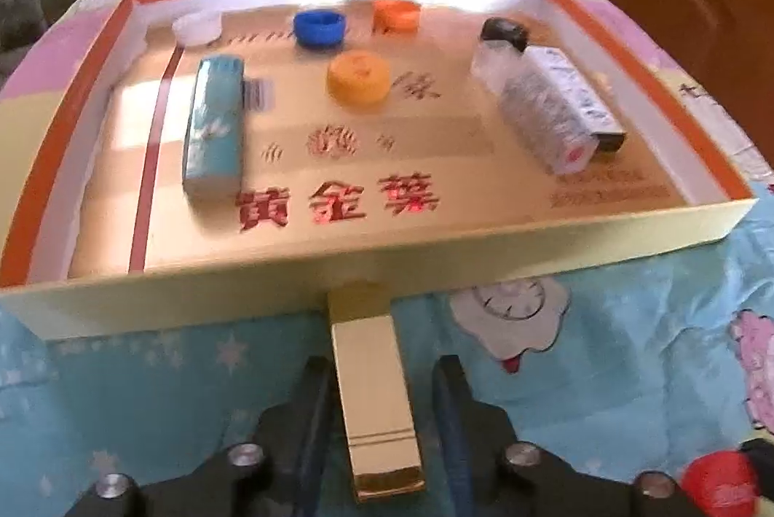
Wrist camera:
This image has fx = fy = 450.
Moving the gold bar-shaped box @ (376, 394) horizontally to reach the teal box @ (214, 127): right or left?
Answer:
Left.
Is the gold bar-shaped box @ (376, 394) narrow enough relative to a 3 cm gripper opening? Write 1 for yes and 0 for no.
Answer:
1
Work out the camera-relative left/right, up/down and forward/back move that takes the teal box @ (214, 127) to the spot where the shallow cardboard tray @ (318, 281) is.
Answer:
Right by 4.9 cm / down by 5.7 cm / back by 4.0 cm.
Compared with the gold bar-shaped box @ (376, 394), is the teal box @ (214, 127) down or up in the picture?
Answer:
Up.
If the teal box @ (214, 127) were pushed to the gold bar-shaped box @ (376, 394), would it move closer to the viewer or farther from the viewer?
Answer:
Closer.
